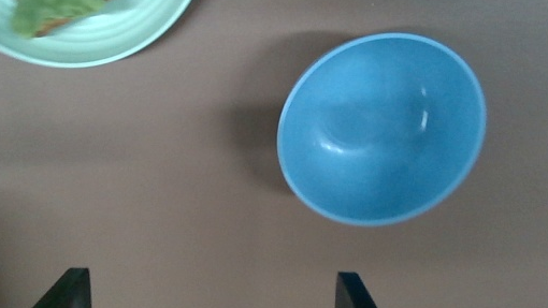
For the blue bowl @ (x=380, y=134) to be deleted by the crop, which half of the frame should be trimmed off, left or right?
Right
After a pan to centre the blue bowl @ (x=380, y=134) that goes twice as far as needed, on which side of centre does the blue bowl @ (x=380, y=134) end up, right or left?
Left
